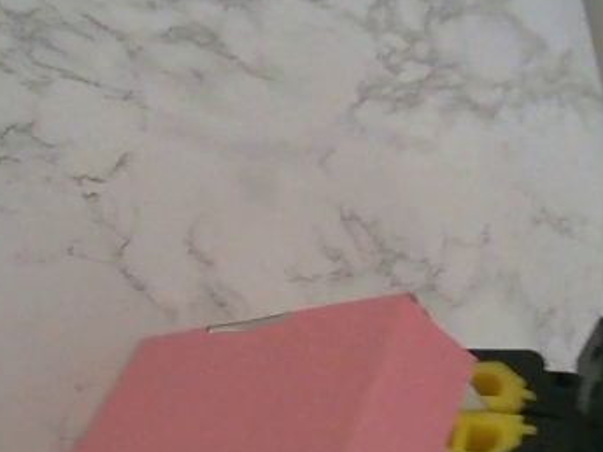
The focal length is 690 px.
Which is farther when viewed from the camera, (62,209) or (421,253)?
(421,253)

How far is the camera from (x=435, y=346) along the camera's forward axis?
0.174m

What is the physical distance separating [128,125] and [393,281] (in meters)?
0.174

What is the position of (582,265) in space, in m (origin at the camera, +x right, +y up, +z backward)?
(0.228, -0.033, -0.562)

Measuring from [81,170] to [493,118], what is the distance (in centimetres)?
33.7

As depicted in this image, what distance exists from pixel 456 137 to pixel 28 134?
0.980 feet

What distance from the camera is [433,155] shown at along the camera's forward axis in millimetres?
447

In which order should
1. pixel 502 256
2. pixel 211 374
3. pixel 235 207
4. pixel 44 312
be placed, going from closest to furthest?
pixel 211 374
pixel 44 312
pixel 235 207
pixel 502 256

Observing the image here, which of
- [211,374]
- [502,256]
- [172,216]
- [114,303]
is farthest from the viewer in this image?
[502,256]

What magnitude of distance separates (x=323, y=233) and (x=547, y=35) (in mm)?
367

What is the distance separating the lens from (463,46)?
0.507 metres

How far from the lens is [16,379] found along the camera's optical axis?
232 millimetres

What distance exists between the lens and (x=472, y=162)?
18.83 inches

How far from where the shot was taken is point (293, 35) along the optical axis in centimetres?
38.0

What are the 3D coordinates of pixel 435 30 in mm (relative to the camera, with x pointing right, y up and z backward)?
(91, 133, -485)

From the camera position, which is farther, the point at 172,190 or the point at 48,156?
the point at 172,190

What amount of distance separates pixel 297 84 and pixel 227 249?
10.9 centimetres

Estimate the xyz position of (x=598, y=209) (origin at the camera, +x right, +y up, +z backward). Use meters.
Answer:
(0.259, 0.014, -0.609)

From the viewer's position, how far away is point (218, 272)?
0.998 feet

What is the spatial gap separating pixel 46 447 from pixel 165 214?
107mm

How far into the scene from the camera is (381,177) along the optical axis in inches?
15.88

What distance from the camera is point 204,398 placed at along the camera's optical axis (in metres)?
0.198

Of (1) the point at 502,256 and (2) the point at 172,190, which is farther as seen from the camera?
(1) the point at 502,256
